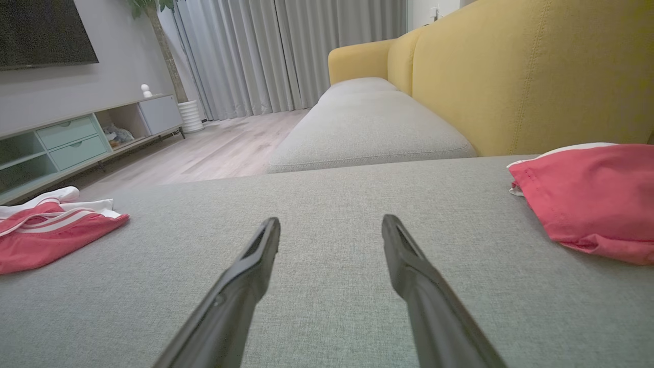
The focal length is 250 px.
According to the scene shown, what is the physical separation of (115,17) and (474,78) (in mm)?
3481

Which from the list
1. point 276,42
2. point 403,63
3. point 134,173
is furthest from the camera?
point 276,42

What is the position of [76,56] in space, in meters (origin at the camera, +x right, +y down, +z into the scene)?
(-2.120, -1.255, 2.011)

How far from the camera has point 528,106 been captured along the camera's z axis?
501 mm

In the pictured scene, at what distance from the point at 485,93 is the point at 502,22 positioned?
147mm

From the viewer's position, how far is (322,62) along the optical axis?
3.372 metres

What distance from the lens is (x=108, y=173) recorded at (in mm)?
2124

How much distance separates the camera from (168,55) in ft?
9.357

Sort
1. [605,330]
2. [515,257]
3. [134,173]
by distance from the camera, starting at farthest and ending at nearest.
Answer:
[134,173]
[515,257]
[605,330]

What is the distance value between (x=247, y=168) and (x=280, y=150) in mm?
1065

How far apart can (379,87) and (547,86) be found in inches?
54.06

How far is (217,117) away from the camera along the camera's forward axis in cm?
385.8

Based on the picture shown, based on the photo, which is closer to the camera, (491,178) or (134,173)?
(491,178)

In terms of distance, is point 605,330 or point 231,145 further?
point 231,145

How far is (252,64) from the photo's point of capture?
3.460 meters

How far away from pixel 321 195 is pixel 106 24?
3420mm

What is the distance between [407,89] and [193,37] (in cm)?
330.8

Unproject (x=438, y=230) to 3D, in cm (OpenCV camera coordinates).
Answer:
(11.5, 2.6, 26.2)

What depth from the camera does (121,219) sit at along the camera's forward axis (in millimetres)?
366

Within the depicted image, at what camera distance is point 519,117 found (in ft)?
1.703

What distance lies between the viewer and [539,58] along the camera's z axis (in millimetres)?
457

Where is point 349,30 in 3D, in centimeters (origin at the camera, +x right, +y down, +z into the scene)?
(27.7, -221.2, 317.4)

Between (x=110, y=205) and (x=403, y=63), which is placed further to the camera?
(x=403, y=63)
